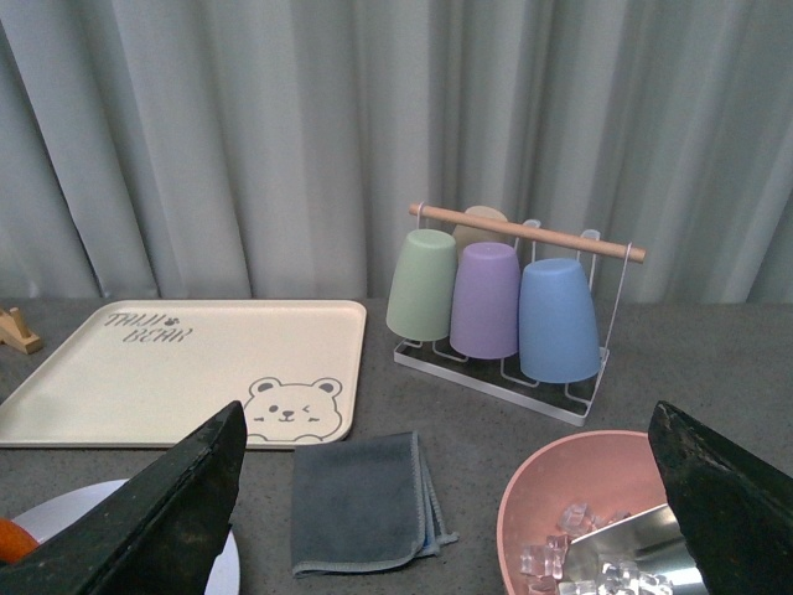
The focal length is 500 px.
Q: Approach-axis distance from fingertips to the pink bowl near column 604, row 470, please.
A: 18.8 centimeters
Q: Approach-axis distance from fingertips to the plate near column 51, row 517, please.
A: 18.2 centimeters
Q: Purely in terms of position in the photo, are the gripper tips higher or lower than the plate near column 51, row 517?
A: higher
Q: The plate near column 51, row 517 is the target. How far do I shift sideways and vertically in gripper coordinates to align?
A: 29.2 centimeters left, 28.3 centimeters down
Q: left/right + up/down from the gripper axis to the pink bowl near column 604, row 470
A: 15.1 centimeters right, 23.1 centimeters down
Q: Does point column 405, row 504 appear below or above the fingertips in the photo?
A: below
